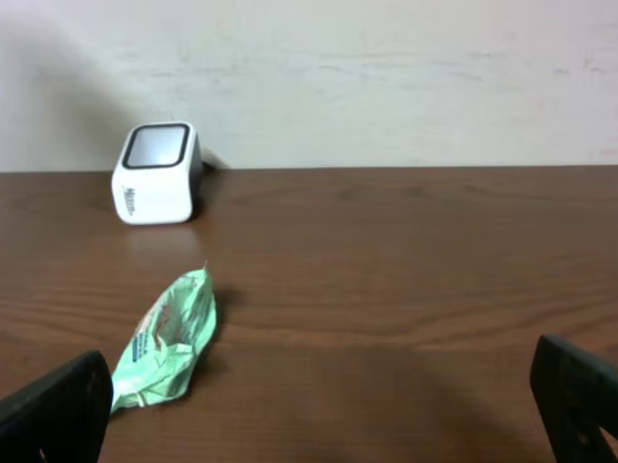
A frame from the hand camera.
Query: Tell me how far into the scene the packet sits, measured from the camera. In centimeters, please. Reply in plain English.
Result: The camera is 29.0 centimetres from the packet.
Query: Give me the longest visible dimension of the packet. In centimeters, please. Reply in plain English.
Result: Roughly 10.3 centimetres.
